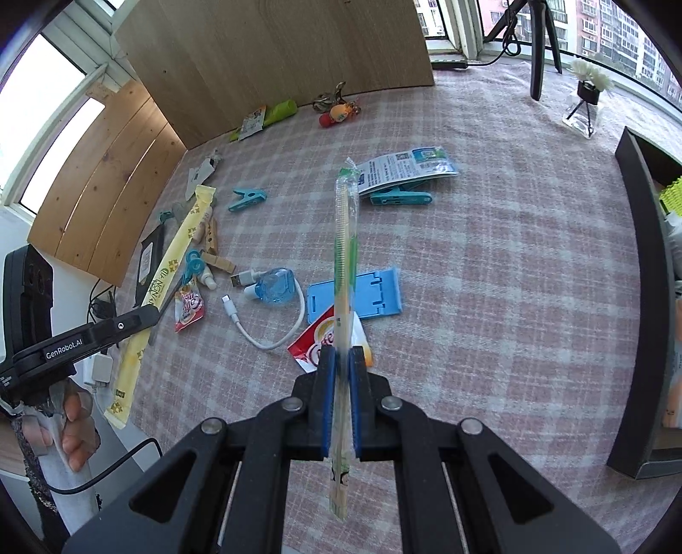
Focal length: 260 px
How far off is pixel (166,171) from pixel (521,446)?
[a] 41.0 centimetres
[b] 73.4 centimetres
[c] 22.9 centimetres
b
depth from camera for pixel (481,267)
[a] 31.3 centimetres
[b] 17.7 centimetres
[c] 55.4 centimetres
b
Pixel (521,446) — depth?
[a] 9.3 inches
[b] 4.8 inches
b
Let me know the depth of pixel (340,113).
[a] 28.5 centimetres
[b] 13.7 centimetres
a
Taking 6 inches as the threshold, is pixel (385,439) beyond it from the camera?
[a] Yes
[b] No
b
